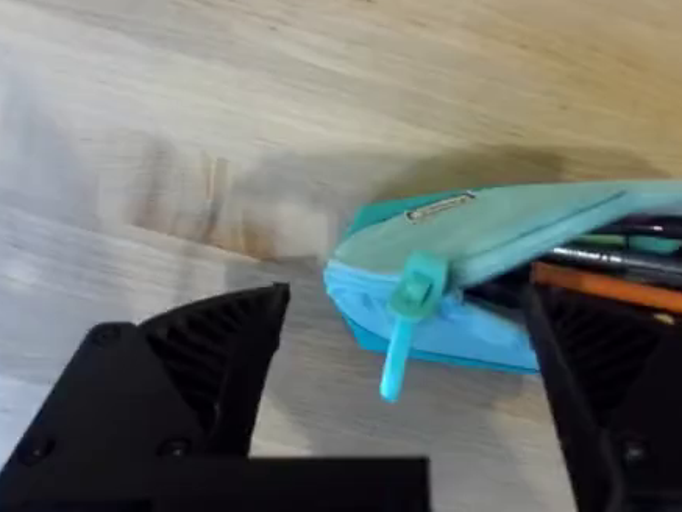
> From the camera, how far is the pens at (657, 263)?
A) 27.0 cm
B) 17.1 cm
A
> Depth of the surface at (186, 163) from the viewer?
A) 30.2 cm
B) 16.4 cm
A
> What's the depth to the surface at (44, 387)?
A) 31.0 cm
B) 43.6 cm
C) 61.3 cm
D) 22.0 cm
A
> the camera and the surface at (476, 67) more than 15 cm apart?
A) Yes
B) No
A
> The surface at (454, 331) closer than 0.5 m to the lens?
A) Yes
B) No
A
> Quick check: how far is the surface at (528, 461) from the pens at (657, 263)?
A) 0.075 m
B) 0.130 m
B
